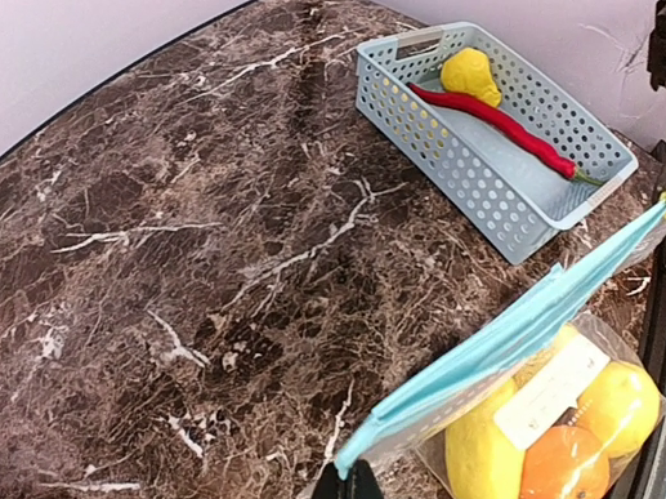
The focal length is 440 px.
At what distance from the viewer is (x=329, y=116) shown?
19.78 inches

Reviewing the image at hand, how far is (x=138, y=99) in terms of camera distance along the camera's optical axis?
1.595 feet

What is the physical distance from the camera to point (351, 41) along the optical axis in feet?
1.980

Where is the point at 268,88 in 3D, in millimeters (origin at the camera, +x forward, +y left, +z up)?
(519, 80, 199)

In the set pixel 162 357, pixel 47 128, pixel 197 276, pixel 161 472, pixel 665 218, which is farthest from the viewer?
pixel 47 128

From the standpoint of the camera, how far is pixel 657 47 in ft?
0.525

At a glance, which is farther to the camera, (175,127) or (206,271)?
(175,127)

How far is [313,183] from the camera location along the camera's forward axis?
1.456 feet

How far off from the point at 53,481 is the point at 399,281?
340mm

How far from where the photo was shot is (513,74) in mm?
514

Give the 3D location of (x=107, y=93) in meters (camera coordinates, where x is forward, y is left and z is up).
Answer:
(0.489, 0.287, 0.197)

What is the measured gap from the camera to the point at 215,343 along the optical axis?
34.3 cm

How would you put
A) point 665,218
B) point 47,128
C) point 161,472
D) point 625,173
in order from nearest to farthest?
point 665,218, point 161,472, point 625,173, point 47,128

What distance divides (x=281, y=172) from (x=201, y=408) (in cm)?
24.5

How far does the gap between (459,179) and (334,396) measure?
0.237 metres

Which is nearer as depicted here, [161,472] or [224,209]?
[161,472]

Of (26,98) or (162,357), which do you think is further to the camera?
(26,98)

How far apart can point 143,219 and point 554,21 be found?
67.7 cm

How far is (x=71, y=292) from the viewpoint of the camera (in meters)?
0.345

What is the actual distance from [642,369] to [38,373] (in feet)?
1.616

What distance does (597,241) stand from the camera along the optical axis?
1.491 feet

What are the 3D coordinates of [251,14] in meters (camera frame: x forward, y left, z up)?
(0.621, 0.128, 0.368)

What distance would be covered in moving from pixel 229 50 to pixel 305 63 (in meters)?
0.109
